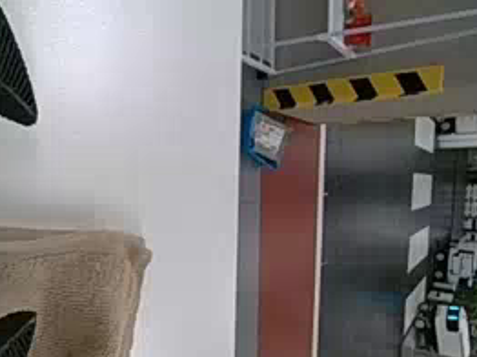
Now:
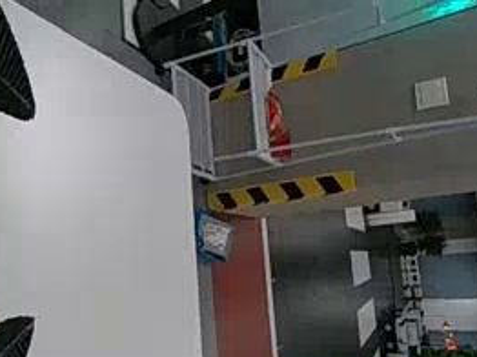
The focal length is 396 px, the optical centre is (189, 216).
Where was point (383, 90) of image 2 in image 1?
out of view
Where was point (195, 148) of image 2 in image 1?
[254, 30]
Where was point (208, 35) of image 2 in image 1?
out of view
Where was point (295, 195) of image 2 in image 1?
[367, 95]
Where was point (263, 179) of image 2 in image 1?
[330, 73]
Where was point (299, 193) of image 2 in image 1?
[371, 93]
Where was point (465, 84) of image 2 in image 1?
out of view
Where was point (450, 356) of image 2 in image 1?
out of view
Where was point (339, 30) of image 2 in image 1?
out of view
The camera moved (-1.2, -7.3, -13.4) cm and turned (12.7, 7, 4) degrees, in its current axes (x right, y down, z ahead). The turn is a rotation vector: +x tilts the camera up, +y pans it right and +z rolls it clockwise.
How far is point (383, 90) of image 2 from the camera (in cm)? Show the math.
Match in image 1: out of view, so can't triangulate
Depth ≈ 182.3 cm
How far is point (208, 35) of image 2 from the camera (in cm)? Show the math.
Match in image 1: out of view, so can't triangulate
Depth ≈ 241.5 cm
